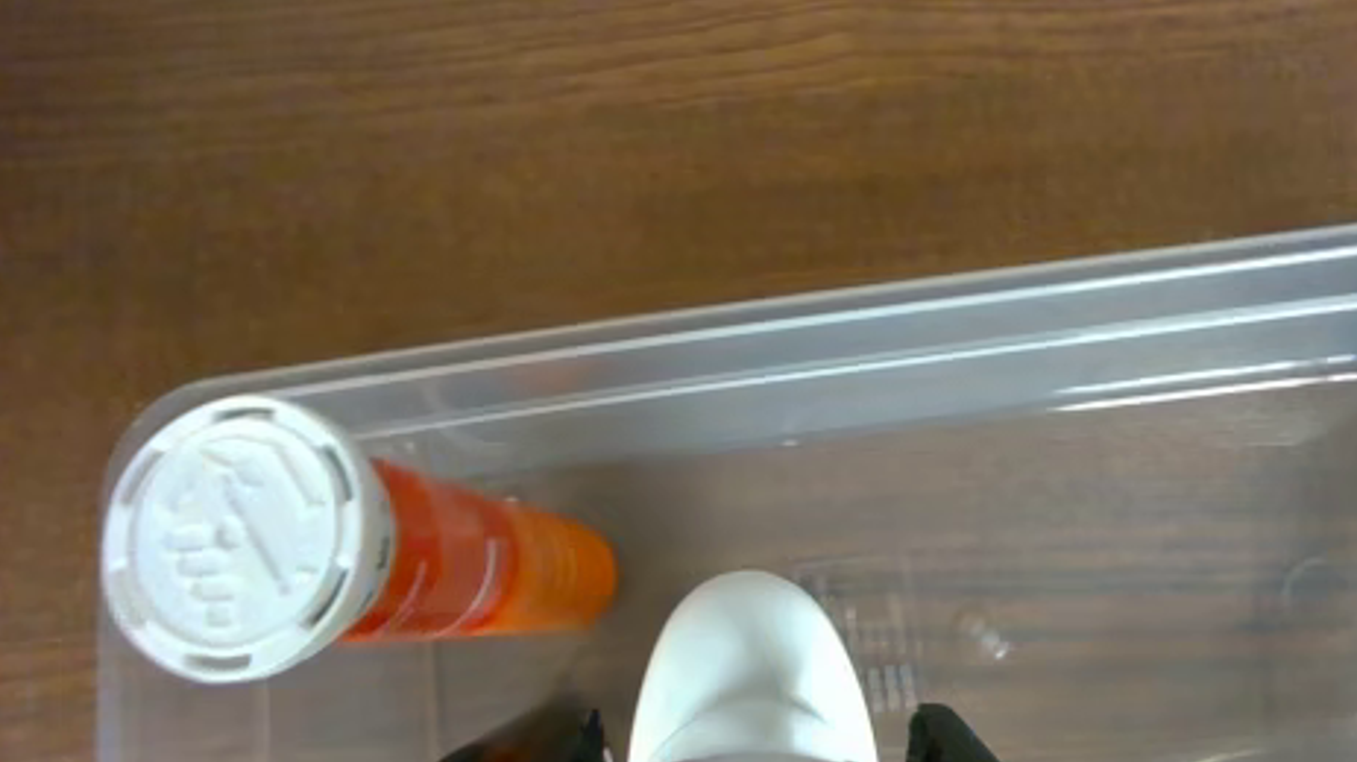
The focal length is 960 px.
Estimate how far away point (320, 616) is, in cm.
11.1
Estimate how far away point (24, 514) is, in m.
0.263
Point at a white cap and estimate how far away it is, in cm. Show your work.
Position in the image: (247, 534)
Opposite edges: (137, 644), (344, 437)
Apparent size = √((344 - 137)² + (644 - 437)²) = 293 px
Physical size ≈ 3.4 cm
Depth = focal length · physical size / apparent size = 960 · 3.4 / 293 = 11.1 cm
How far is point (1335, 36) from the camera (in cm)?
26.6
